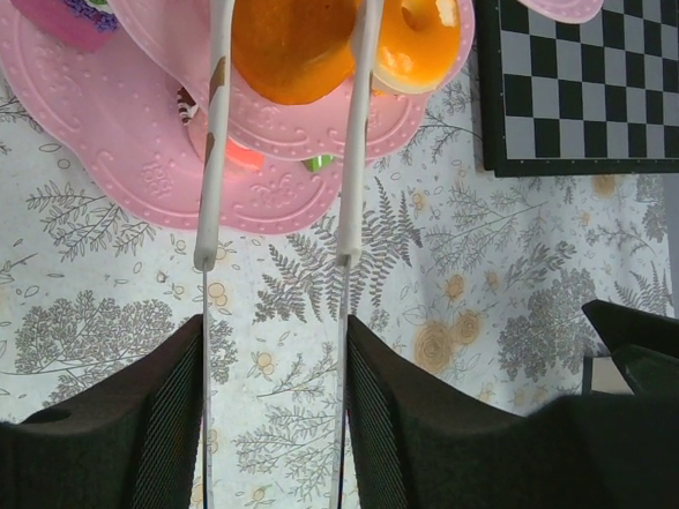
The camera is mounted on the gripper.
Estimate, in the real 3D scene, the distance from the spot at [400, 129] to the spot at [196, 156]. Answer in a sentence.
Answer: The spot at [400, 129] and the spot at [196, 156] sit about 12.9cm from each other.
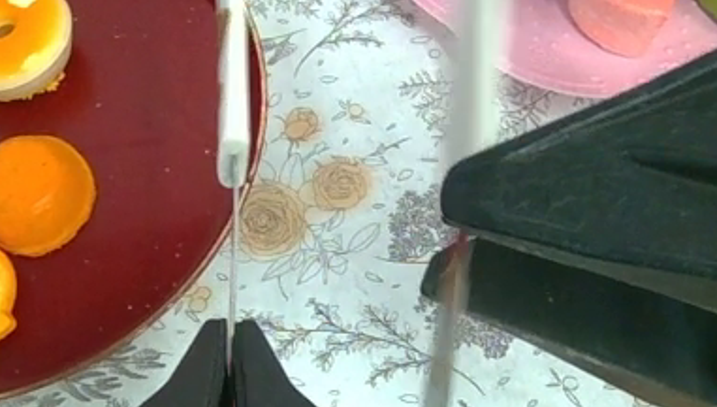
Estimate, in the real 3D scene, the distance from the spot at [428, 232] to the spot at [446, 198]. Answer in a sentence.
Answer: The spot at [428, 232] and the spot at [446, 198] sit about 24.6cm from each other.
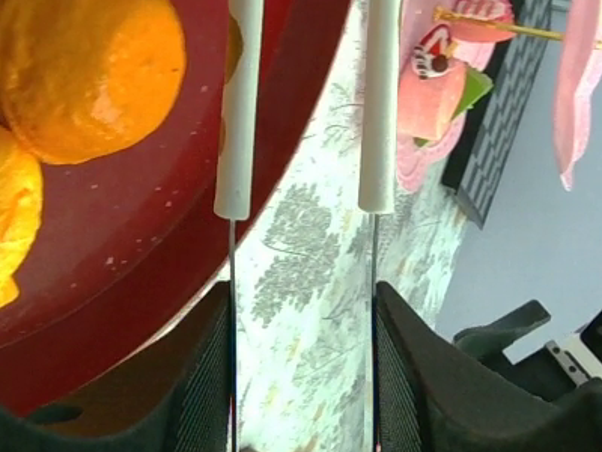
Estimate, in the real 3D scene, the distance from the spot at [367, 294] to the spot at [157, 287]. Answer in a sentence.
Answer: The spot at [367, 294] and the spot at [157, 287] sit about 35.3cm from each other.
